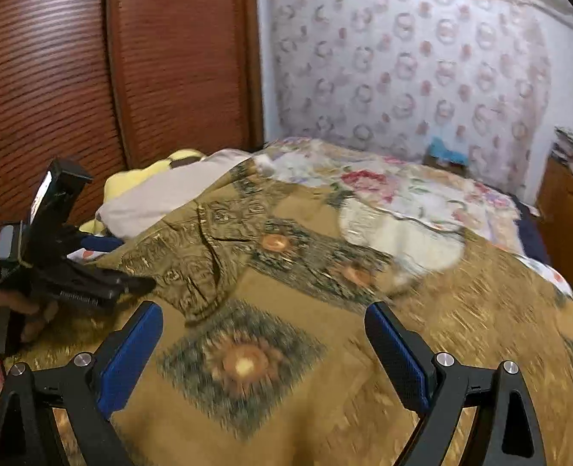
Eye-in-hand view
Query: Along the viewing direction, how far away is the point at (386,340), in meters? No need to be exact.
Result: Roughly 0.09 m
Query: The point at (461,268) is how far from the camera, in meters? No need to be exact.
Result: Roughly 0.29 m
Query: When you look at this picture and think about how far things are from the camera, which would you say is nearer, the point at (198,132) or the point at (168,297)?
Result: The point at (168,297)
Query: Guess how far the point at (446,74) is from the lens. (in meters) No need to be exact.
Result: Roughly 1.36 m
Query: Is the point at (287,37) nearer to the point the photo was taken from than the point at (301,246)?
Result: No
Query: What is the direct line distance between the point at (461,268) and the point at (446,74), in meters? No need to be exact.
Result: Roughly 1.83 m
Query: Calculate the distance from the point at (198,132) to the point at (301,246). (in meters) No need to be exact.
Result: Roughly 0.92 m
